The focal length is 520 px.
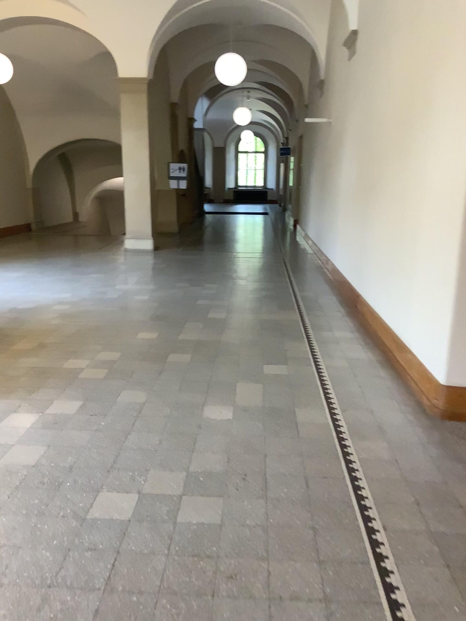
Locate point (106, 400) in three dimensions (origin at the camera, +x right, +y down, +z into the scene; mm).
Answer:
(-831, 642, 3434)

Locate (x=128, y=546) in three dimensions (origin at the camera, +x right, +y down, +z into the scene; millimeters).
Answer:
(-418, 979, 2090)

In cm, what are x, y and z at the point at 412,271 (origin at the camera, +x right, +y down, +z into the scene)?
(142, -25, 408)

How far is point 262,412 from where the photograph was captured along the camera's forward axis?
333cm

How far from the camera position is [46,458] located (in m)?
2.72

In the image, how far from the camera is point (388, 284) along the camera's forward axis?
4.84 metres

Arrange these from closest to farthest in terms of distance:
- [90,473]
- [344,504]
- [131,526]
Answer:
1. [131,526]
2. [344,504]
3. [90,473]

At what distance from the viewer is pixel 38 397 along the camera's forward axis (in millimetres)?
3451

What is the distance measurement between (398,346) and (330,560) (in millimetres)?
2536

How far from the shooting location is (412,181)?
425cm

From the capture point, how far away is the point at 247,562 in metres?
2.02

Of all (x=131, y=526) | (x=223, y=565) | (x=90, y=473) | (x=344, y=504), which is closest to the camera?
(x=223, y=565)

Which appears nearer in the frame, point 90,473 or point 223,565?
point 223,565

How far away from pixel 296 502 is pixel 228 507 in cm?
32

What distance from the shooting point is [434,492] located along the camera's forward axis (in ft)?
8.16

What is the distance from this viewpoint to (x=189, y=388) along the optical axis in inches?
144

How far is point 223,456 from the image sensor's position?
2.79m

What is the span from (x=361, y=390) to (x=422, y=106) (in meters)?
2.28

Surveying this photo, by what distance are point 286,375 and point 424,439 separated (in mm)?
1192

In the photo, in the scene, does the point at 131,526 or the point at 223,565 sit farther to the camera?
the point at 131,526

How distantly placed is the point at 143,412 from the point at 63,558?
1.29 m

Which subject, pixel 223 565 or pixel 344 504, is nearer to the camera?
pixel 223 565

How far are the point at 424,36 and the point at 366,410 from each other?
9.68 feet
